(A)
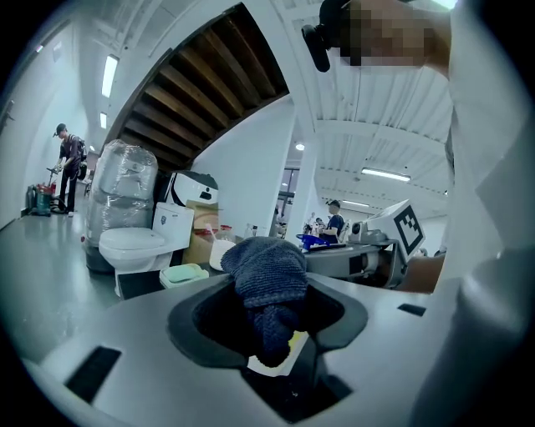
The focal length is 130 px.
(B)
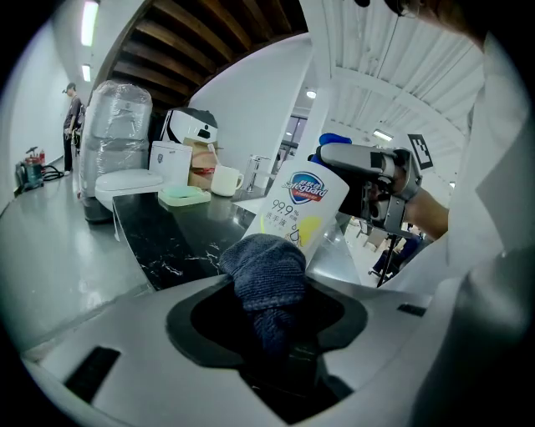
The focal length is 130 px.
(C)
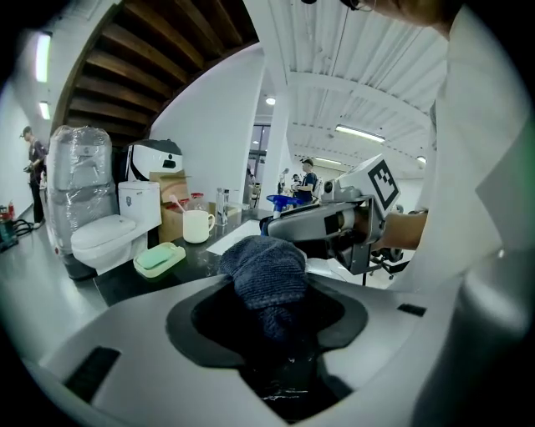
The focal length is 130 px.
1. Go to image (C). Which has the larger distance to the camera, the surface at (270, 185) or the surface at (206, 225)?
surface at (270, 185)
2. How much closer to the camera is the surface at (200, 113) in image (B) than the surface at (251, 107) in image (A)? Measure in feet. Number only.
1.7
